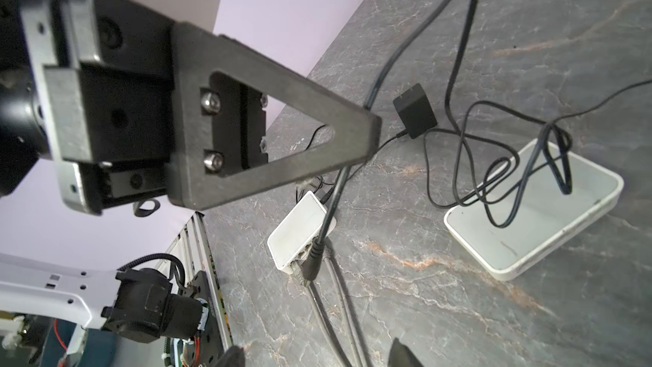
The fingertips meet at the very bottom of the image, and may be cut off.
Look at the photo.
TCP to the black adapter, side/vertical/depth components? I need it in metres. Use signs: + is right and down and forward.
+0.116, -0.058, +0.256
